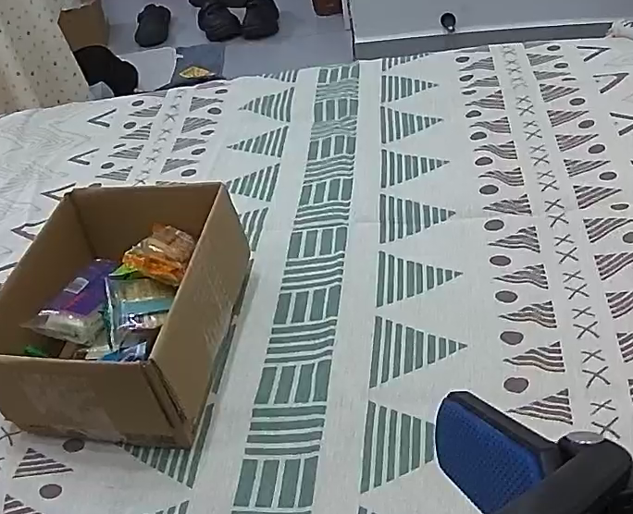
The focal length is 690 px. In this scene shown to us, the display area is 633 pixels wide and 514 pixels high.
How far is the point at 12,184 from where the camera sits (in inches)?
31.33

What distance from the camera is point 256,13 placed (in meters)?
2.005

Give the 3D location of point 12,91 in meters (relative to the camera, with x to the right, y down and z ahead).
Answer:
(-0.511, -0.283, 1.069)

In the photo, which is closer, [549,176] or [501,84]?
[549,176]

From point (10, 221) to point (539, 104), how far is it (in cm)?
59.6

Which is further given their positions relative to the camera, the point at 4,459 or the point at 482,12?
the point at 482,12

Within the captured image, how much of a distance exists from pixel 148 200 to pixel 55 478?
0.235 meters

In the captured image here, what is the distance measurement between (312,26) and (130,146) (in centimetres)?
136.3

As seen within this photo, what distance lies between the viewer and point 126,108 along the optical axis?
88.6 cm

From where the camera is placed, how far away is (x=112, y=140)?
2.721ft

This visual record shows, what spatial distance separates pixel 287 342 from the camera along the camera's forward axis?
52.1 centimetres

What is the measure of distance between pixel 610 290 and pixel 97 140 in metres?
0.634

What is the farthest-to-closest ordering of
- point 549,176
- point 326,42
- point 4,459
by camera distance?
1. point 326,42
2. point 549,176
3. point 4,459

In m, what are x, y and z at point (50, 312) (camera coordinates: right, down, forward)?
(-0.198, 0.043, 0.491)

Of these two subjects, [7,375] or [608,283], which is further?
[608,283]

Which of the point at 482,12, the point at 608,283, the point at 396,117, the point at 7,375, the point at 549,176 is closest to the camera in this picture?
the point at 7,375

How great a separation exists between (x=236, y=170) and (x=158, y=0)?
6.506 feet

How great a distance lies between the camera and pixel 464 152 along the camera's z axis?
67.1 centimetres

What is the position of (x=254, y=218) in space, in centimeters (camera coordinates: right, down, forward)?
(-5.9, -3.7, 65.5)

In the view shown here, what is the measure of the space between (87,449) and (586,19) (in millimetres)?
1687

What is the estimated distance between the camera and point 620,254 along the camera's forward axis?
0.525 m

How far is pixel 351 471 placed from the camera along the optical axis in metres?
0.427

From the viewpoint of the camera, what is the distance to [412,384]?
18.50 inches
